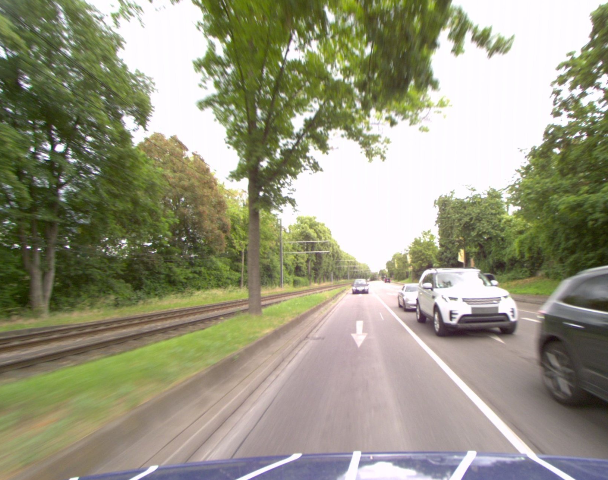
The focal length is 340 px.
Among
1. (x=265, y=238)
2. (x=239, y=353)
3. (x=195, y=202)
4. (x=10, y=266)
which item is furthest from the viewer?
(x=265, y=238)

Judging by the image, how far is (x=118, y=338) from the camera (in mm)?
11726

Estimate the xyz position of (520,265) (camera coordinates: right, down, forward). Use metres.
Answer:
(21.30, 2.36, 30.30)

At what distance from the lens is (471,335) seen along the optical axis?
24.8 feet

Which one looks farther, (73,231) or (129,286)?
(129,286)

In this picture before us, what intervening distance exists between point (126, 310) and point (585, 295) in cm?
2155

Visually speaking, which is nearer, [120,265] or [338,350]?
[338,350]

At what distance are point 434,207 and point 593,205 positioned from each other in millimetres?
29475

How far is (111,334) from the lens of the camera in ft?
41.8

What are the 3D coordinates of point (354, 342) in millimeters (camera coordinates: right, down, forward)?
(1386, 2719, 8676)

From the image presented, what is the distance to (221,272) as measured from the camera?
34443 mm

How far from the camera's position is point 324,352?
777 cm

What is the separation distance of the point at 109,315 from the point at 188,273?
1026 centimetres

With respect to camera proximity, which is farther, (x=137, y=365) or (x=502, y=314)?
(x=502, y=314)

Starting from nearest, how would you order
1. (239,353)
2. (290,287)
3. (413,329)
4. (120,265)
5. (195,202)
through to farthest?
(239,353)
(413,329)
(120,265)
(195,202)
(290,287)

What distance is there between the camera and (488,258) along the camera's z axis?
3583 centimetres

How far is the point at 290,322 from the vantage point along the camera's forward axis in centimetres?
1046

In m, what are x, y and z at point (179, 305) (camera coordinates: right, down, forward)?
(-7.79, 4.34, 23.08)

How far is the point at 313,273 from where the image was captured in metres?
72.6

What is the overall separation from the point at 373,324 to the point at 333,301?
10885 mm

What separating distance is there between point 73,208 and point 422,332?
18595 mm

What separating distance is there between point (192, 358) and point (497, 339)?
7.12 metres

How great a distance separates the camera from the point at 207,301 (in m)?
27.1
